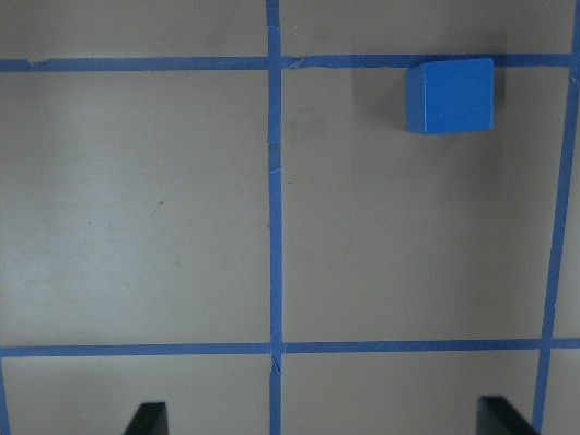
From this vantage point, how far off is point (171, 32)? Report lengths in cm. 39.0
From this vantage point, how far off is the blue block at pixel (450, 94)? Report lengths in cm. 35.6
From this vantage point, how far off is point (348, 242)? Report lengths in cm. 42.7
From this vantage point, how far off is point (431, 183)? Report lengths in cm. 41.9
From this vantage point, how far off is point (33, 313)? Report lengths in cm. 43.1
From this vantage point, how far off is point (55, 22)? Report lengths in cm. 38.7
